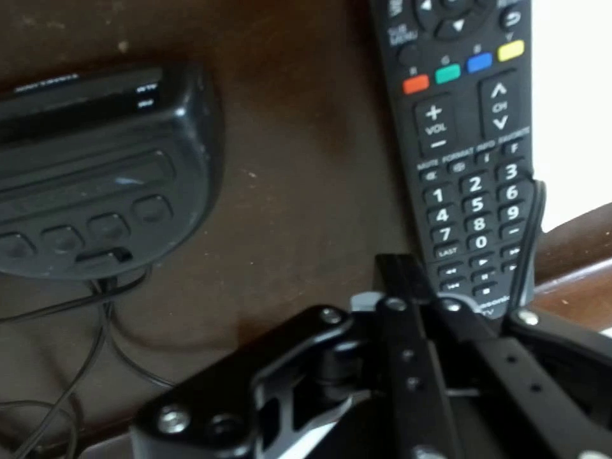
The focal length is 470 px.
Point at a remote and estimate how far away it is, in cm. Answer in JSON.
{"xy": [454, 42], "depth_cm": 14.7}
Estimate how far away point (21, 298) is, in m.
0.220
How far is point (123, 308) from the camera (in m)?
0.233
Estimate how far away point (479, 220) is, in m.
0.195
